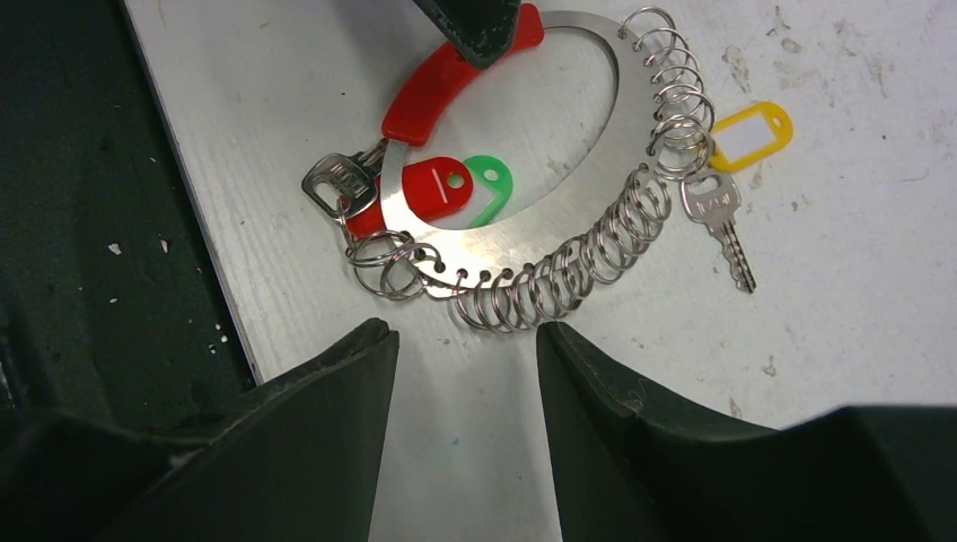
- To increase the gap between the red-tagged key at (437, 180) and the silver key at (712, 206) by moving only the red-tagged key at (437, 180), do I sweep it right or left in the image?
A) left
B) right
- A) left
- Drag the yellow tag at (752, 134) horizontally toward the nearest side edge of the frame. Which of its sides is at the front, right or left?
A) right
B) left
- A) right
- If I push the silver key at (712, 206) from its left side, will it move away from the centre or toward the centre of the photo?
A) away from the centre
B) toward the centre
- A) away from the centre
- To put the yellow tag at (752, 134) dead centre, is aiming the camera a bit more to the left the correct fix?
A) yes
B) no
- B) no
